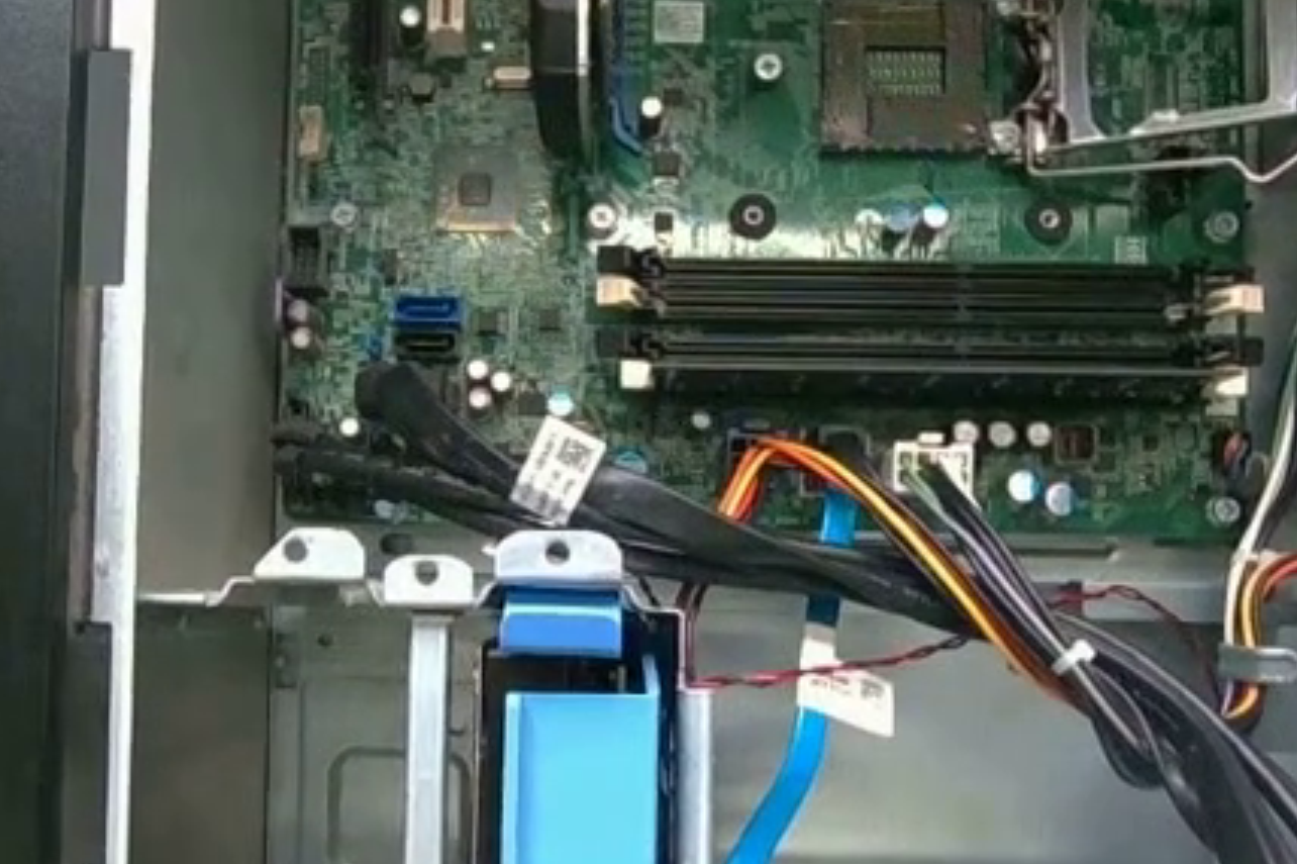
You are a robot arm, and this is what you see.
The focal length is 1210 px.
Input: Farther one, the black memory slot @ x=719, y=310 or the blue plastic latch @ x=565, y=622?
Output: the black memory slot
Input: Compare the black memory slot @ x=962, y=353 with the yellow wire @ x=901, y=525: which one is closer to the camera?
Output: the yellow wire
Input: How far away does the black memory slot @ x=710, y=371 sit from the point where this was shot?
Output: roughly 0.277 m
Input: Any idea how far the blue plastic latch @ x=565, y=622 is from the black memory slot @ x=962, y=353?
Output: roughly 0.178 m
